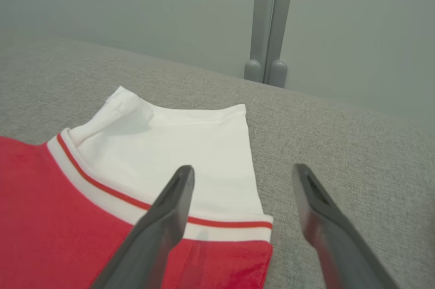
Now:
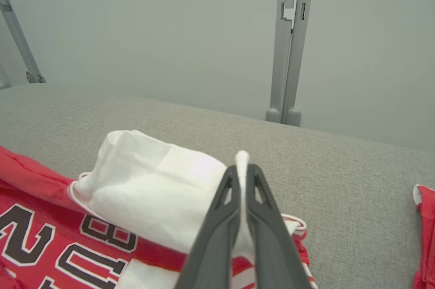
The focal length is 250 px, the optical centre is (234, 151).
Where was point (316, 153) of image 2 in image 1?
[298, 131]
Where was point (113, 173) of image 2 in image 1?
moved
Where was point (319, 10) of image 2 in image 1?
out of view
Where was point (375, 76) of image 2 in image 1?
[382, 22]
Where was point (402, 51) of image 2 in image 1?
out of view
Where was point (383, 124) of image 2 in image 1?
[383, 85]
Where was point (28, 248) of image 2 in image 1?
out of view
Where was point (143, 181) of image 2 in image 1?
moved
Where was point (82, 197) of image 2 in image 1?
moved
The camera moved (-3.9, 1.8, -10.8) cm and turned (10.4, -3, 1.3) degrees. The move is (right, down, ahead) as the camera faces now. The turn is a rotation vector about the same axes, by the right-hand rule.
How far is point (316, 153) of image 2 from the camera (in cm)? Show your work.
In image 1: (298, 131)
Lens distortion: small
Corrected for the turn = (298, 131) rotated by (-10.4, 3, -1.3) degrees = (312, 175)
Shift in y = 175 - 153 = 22 px
Pixels from centre = 175 - 151 = 24 px
Depth = (focal length * move down - pixels from centre * move ahead) / shift = (250 * 1.8 - 24 * (-10.8)) / 22 = (450 - (-259.2)) / 22 = 709.2 / 22 = 32.2 cm
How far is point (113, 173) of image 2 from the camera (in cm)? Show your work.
In image 1: it moved, so can't triangulate
Depth by eye ≈ 13.3 cm
